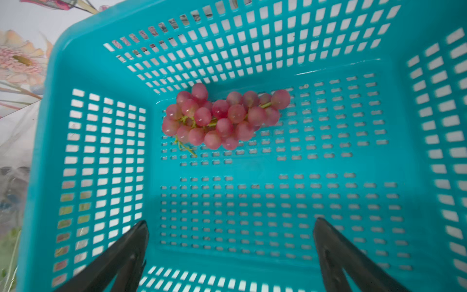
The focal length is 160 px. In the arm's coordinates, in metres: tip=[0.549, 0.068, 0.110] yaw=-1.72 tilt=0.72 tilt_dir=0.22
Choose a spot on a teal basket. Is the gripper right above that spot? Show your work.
Teal basket: at (37, 153)
Going straight down, the gripper lands at: (253, 206)
Gap right in the picture ≈ -0.168 m
Gap up in the picture ≈ 0.046 m
Picture right, in the arm's axes = (cos(yaw), sin(yaw)) = (cos(-1.72), sin(-1.72)) = (-0.149, -0.989)
Picture up, in the arm's axes = (-sin(yaw), cos(yaw)) = (0.989, -0.149)
Move = gap right × picture right + gap up × picture up = -0.168 × (-0.149, -0.989) + 0.046 × (0.989, -0.149) = (0.071, 0.159) m
Target = tip + move = (0.549, 0.068) + (0.071, 0.159) = (0.620, 0.227) m
Length of the move = √(0.071² + 0.159²) = 0.174 m
Lined up (within 0.02 m)? 0.174 ≥ 0.02, so no
